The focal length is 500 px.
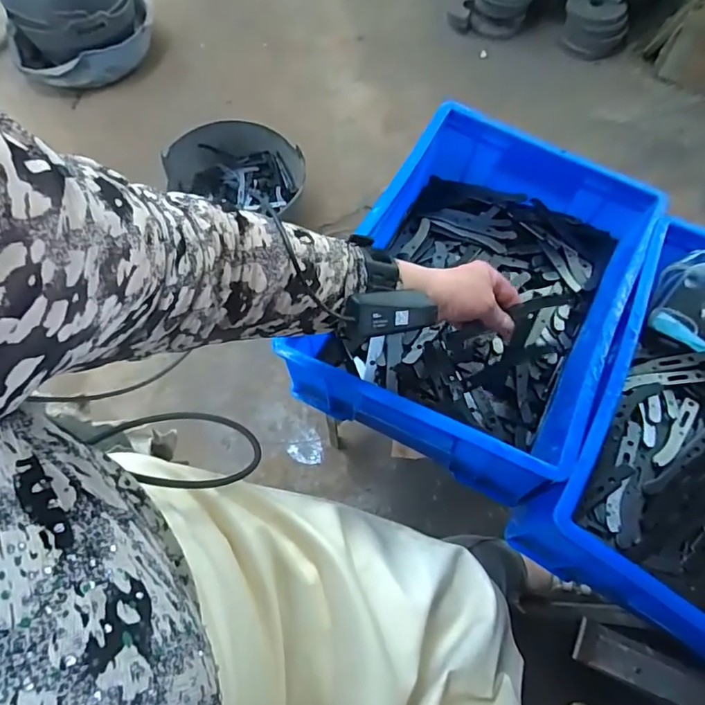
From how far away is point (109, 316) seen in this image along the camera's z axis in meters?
0.201

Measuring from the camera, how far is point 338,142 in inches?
72.31

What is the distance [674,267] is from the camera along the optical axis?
0.592 m

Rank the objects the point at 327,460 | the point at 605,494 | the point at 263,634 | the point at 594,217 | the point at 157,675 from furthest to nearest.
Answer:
the point at 327,460
the point at 594,217
the point at 605,494
the point at 263,634
the point at 157,675

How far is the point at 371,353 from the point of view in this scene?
0.587m

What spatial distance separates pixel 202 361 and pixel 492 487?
949mm

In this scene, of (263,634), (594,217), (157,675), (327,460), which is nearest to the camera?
(157,675)

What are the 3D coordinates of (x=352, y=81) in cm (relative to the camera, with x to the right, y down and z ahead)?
(0.1, -100.9, 186.7)

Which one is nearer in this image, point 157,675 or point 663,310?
point 157,675

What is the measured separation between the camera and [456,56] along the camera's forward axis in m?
2.018

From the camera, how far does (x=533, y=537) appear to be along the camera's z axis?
0.514 metres

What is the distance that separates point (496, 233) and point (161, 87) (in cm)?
167.4

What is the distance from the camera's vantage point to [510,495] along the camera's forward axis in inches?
21.31

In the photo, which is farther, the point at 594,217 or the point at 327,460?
the point at 327,460

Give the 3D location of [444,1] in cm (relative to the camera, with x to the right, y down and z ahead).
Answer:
(36.3, -138.6, 198.3)

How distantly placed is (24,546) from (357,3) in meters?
2.371

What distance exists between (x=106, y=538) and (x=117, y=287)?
0.308ft

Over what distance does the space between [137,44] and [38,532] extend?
2.099m

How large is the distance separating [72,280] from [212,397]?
1.172m

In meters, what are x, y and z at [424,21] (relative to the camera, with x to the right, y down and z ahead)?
(0.292, -1.339, 2.029)

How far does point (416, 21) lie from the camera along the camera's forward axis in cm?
203.4

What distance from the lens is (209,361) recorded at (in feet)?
4.325
